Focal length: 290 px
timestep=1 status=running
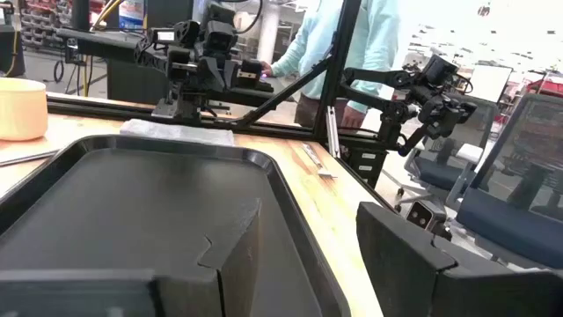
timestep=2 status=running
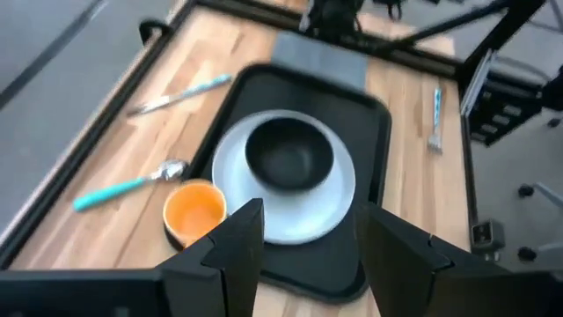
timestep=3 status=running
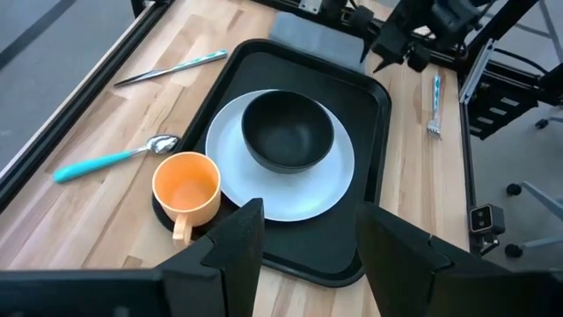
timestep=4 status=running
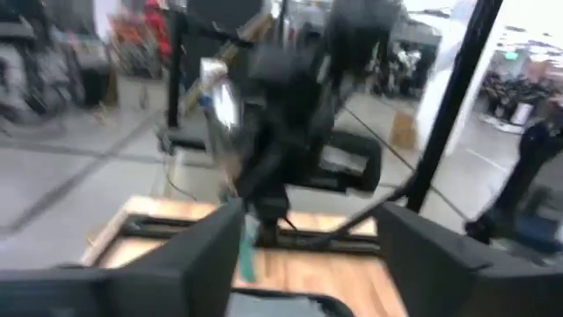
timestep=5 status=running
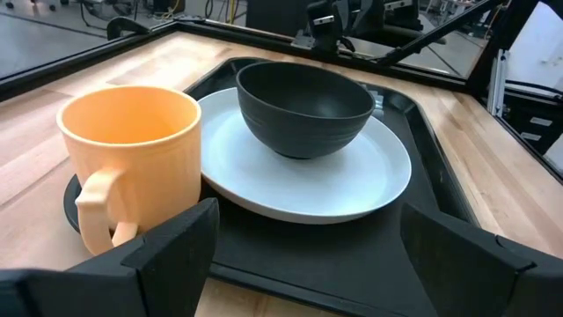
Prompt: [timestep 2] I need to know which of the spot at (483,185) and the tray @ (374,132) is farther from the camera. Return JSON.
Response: {"answer": "spot at (483,185)"}

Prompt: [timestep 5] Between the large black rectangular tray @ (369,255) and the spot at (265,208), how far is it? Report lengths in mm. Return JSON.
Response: {"answer_mm": 110}

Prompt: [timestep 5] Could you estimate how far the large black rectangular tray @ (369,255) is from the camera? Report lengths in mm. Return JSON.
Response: {"answer_mm": 269}

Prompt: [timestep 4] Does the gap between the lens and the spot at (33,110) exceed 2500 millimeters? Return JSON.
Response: {"answer": true}

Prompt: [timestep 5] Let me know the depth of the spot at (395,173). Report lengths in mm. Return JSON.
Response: {"answer_mm": 356}

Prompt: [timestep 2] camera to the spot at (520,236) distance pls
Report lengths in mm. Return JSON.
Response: {"answer_mm": 1527}

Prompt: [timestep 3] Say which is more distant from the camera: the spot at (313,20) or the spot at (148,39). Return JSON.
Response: {"answer": "spot at (313,20)"}

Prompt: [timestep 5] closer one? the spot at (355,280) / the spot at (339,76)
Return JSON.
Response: {"answer": "spot at (355,280)"}

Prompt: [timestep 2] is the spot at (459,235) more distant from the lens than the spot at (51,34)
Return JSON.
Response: {"answer": false}

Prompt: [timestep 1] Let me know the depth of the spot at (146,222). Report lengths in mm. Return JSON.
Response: {"answer_mm": 319}

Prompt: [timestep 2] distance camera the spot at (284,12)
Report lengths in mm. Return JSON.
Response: {"answer_mm": 761}

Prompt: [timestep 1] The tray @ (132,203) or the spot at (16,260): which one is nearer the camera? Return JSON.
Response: {"answer": "spot at (16,260)"}

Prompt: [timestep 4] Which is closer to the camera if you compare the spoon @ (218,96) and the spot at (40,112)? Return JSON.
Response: {"answer": "spoon @ (218,96)"}

